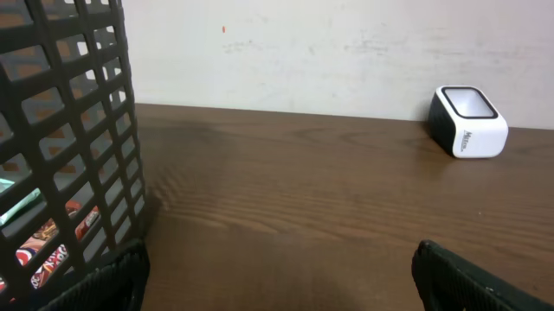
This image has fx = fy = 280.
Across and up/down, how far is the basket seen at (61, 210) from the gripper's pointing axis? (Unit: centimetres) left: 13 cm / down: 3 cm
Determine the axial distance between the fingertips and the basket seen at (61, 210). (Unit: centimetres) about 6 cm
